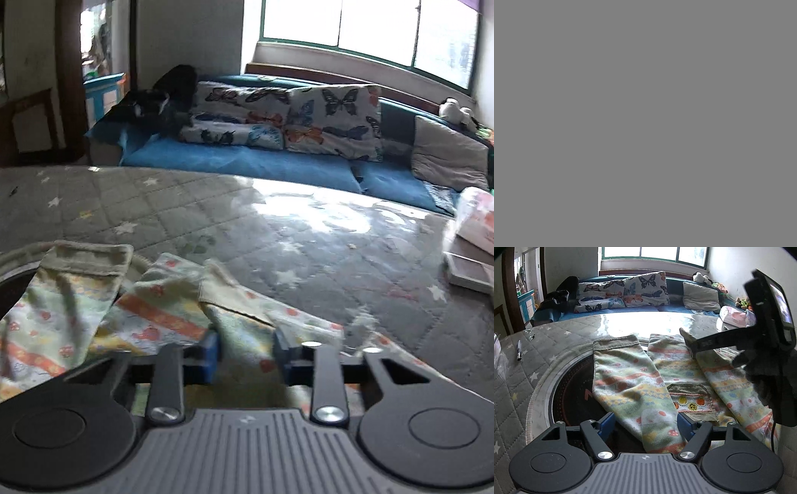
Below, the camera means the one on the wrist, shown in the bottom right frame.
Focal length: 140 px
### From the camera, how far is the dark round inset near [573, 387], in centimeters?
21.0 cm

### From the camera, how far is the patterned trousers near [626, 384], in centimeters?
20.9 cm

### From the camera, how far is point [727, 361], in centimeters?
25.2 cm

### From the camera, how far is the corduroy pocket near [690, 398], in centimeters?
20.7 cm

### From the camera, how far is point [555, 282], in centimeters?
125.2 cm

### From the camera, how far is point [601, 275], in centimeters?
146.4 cm

